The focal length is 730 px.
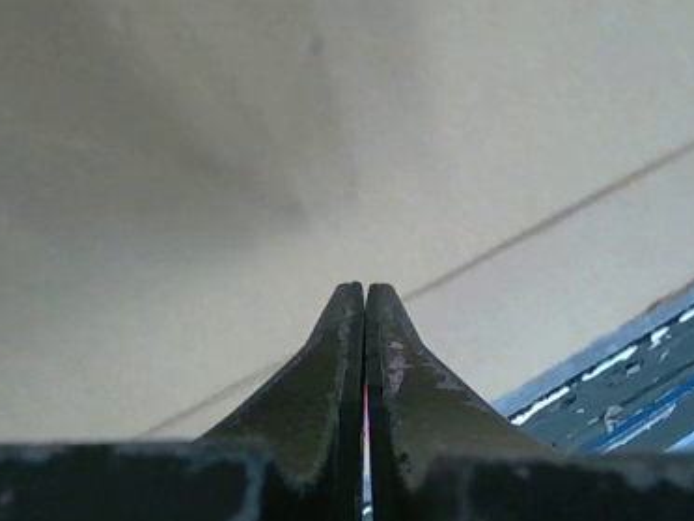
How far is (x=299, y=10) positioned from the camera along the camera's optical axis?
136 millimetres

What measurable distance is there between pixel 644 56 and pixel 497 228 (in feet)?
0.200

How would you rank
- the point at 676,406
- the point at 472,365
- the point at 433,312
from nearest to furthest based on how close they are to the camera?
the point at 433,312
the point at 472,365
the point at 676,406

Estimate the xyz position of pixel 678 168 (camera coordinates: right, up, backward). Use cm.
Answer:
(10.6, 2.9, -22.8)

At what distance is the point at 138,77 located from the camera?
13.1cm

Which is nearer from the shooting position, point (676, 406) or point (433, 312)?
point (433, 312)

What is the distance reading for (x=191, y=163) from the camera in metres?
0.147

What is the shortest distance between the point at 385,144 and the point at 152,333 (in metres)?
0.069

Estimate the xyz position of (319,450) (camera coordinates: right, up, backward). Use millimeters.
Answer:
(-3, -18, -73)

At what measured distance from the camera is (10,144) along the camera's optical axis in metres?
0.128

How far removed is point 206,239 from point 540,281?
0.385ft

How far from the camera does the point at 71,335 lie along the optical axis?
0.161 metres

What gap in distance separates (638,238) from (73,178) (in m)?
0.184

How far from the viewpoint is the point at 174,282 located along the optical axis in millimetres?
165

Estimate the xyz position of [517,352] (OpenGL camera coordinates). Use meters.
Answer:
(0.059, -0.031, -0.255)

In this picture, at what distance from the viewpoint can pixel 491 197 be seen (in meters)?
0.196

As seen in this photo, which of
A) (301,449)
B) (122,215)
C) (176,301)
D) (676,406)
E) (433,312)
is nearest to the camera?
(301,449)

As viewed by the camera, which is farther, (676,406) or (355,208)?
(676,406)

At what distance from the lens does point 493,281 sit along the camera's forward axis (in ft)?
0.726

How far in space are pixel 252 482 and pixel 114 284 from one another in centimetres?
13.0

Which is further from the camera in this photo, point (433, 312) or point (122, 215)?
point (433, 312)

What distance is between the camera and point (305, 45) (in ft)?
0.464

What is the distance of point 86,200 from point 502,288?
5.18 inches
